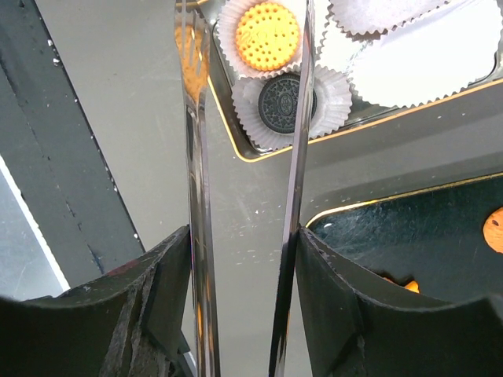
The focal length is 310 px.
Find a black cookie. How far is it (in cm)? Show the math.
Location: (284, 98)
Edges: (274, 130), (281, 76)
Span in pixels = sqrt((281 - 274)**2 + (130 - 76)**2) = 54 px
True span ~ 4.2 cm
Distance from the camera = focal length * true span / span in pixels = 310 * 4.2 / 54 = 24.1 cm
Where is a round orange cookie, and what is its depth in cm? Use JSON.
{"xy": [269, 35], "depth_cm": 22.6}
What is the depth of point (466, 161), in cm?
23.9
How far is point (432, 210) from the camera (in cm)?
25.3
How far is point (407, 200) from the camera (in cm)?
25.5
